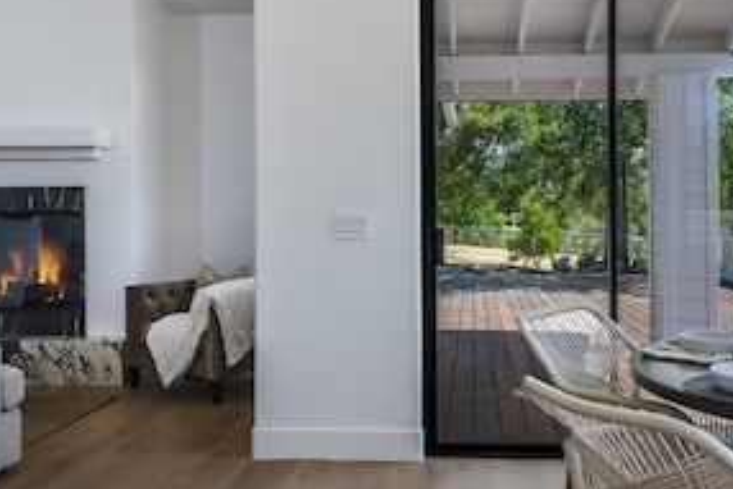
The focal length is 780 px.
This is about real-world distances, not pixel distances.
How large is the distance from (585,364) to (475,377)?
133cm

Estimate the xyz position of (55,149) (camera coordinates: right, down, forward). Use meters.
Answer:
(-2.11, -0.66, 5.44)

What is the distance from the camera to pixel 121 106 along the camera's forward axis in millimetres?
5510

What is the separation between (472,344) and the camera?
3.85 m

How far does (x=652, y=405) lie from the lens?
2508 millimetres

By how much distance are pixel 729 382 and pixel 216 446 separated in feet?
9.09

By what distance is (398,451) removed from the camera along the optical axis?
365 cm

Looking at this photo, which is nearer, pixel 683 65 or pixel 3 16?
pixel 683 65

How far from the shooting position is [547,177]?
3711mm

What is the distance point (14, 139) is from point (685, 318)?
4.42 meters

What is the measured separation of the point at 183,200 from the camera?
6.32m

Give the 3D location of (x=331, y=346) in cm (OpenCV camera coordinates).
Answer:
(-15, 47, 368)

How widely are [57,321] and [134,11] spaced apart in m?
2.24

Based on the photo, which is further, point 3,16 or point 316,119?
point 3,16

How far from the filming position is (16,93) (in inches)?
218

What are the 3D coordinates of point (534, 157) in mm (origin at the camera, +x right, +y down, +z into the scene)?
(822, -428, 3722)

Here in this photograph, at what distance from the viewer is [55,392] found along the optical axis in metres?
5.20

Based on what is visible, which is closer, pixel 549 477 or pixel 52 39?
pixel 549 477

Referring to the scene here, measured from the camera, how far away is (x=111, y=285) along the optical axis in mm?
5623

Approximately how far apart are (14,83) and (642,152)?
4.29 metres

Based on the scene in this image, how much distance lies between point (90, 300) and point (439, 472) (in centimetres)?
317
